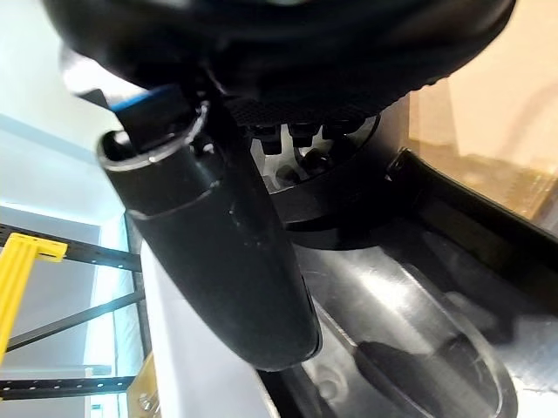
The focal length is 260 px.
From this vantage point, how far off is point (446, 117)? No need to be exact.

approx. 19 centimeters

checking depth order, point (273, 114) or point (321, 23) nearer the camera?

point (321, 23)

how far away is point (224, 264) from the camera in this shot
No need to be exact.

approx. 6 centimeters

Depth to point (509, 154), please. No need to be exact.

approx. 15 centimeters

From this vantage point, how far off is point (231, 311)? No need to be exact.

approx. 7 centimeters

